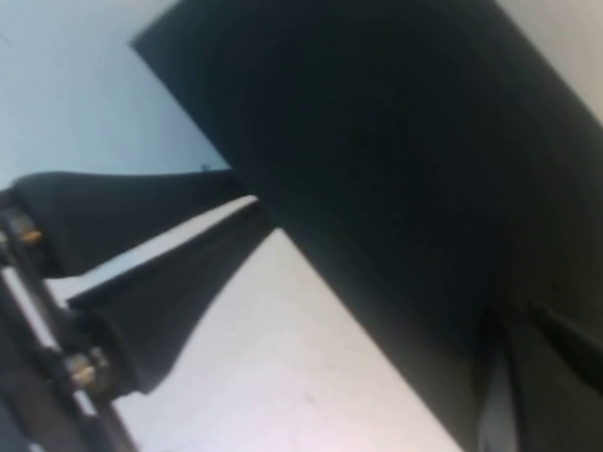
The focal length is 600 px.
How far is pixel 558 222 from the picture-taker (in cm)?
15.0

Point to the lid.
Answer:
(396, 188)

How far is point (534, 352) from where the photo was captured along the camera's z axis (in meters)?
0.097

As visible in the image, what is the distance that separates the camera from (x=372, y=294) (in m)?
0.164

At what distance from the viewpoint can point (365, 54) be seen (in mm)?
158

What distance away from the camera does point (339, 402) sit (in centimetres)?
21.5

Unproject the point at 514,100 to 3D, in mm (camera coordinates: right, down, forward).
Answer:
(54, -31, 153)

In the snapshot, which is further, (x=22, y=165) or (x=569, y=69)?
(x=22, y=165)

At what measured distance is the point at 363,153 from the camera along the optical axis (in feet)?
0.525

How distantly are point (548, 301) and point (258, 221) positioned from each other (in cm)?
7.8

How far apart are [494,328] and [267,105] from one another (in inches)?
3.55

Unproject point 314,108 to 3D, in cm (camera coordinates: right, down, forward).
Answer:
(0.4, -3.2, 16.3)

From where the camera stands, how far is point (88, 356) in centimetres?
13.3

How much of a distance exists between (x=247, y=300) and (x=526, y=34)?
12.6 centimetres

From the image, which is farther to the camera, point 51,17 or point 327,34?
point 51,17

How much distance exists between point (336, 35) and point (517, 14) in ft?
0.171

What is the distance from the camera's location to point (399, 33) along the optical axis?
0.155 metres

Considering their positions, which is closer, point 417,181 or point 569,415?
point 569,415
